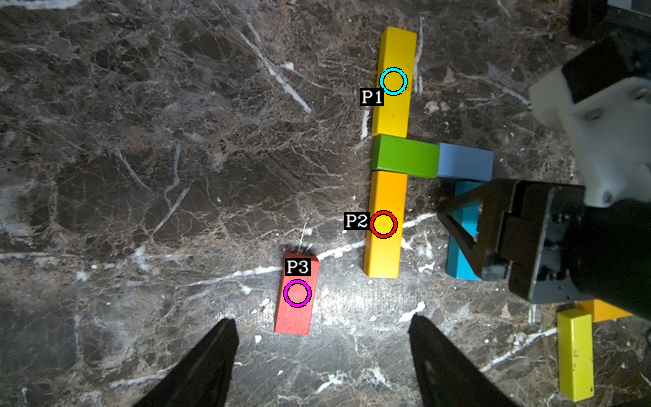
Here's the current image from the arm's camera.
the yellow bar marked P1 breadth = 0.033 m
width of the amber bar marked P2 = 0.032 m
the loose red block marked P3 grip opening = 0.031 m
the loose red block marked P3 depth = 0.194 m
